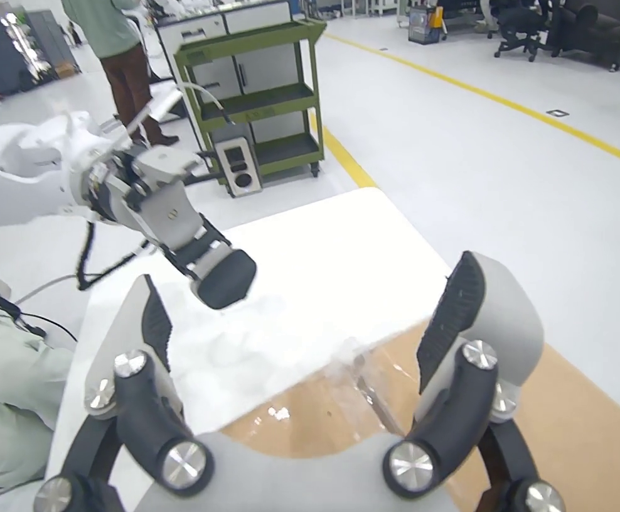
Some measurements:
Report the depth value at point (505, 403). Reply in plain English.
0.071 m from the camera.
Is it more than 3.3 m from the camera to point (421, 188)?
nope
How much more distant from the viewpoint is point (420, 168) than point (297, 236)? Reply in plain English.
Around 1.103 m deeper.
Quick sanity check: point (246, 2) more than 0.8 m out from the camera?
yep
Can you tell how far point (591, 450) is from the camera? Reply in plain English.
I'd estimate 0.130 m.
